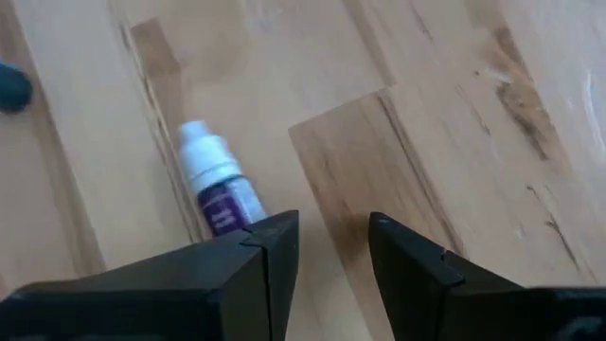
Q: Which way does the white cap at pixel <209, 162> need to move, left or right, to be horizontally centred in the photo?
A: right
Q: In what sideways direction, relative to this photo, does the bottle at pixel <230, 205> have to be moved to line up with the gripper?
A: right
